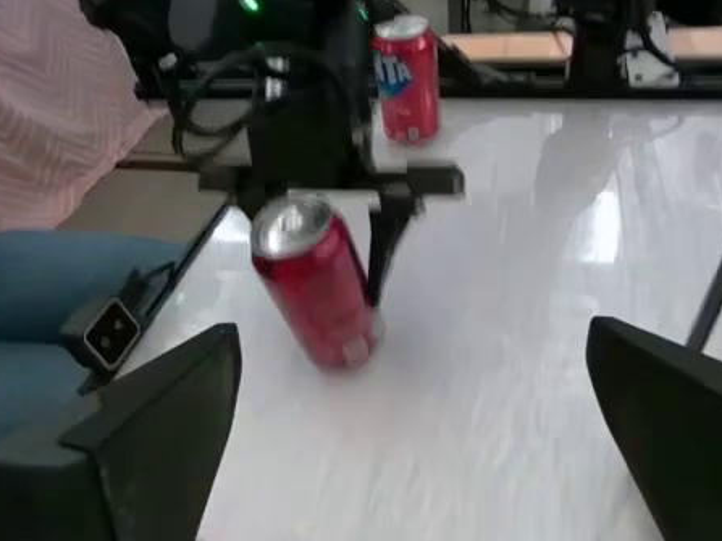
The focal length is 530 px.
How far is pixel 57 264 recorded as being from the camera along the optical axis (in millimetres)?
578

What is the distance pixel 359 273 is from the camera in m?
0.34

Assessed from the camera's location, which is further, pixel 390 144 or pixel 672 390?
pixel 390 144

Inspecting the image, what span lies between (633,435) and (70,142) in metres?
2.50

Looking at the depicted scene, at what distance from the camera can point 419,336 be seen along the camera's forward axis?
412 millimetres

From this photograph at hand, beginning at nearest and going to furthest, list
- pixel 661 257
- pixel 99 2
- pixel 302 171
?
pixel 302 171 → pixel 661 257 → pixel 99 2

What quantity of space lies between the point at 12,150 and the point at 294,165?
83.58 inches

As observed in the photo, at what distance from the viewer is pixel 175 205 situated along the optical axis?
6.717 ft

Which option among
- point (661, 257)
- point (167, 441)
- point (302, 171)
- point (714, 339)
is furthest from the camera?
point (661, 257)

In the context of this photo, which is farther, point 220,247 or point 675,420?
point 220,247

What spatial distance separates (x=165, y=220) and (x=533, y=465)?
189.6cm

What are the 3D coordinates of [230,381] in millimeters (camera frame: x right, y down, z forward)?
(-24, 20, 97)

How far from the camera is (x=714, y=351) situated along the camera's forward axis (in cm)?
36.2

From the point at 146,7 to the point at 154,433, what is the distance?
0.78 m

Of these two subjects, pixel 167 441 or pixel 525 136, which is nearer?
pixel 167 441

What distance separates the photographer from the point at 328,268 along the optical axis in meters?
0.30

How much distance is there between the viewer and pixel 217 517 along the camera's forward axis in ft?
1.11

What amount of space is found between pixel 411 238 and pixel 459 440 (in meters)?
0.20

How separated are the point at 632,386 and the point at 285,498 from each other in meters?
0.29

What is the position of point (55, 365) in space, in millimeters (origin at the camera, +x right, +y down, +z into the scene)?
(-289, 90, 496)

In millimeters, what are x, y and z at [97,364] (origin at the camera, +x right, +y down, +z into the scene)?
(-203, 72, 406)

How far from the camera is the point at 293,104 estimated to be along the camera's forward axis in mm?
284

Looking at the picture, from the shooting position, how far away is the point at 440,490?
1.074 ft
